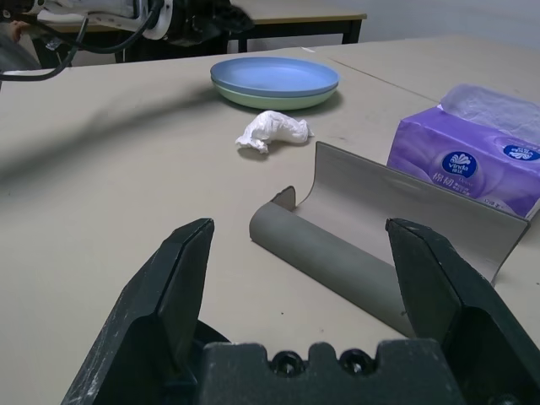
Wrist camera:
Query: What is the depth value of the pale green plate? No need to be exact.
Result: Approximately 17 inches.
Query: Would you say the point at (262,103) sits under 30 inches away from the camera?
Result: yes
